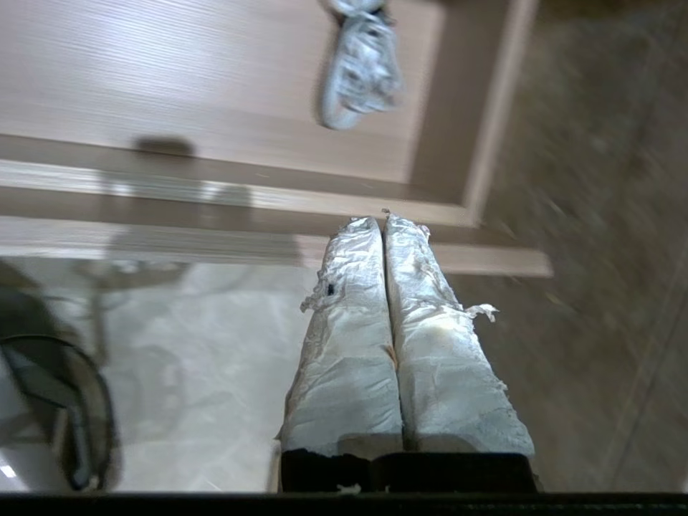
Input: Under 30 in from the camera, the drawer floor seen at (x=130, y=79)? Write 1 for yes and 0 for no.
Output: 1
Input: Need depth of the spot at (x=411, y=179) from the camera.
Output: ~21.8 in
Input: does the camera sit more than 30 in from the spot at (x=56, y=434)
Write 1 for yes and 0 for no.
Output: 0
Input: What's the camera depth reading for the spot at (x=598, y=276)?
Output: ~16.9 in
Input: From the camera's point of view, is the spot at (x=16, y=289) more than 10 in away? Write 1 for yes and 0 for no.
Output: 1
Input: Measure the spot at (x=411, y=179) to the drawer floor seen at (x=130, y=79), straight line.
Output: ~12.4 in
